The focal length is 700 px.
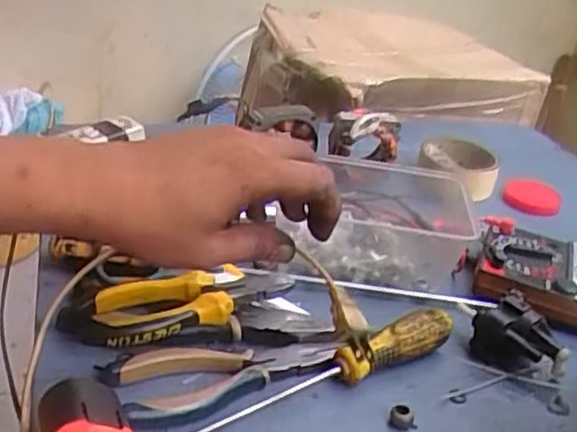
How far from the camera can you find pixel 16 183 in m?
0.347

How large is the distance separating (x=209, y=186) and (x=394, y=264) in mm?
269

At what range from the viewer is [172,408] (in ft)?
1.439

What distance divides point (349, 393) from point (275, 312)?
3.22 inches

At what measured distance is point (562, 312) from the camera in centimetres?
56.6

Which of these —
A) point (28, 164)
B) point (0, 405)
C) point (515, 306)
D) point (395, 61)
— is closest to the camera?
point (28, 164)

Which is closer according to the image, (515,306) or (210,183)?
(210,183)

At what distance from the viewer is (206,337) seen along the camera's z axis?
19.88 inches

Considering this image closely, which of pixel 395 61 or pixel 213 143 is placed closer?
pixel 213 143

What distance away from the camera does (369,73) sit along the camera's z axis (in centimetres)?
109.8

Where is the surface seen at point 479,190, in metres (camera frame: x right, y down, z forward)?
(0.203, -0.027, 0.757)

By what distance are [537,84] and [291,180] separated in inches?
29.62

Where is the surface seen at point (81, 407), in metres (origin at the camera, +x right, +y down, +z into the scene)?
(-0.116, 0.107, 0.387)

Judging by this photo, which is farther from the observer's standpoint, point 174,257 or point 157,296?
point 157,296

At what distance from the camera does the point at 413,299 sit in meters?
0.588

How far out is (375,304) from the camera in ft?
1.955

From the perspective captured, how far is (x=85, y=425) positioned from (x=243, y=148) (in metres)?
0.170

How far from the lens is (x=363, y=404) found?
0.481 meters

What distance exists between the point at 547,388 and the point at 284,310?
0.196m

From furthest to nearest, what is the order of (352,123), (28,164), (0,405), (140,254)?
(0,405) → (352,123) → (140,254) → (28,164)

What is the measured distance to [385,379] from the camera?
50.3 cm

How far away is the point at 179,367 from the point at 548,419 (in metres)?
0.257

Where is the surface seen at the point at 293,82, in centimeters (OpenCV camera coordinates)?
(0.7, -20.0, 105.1)
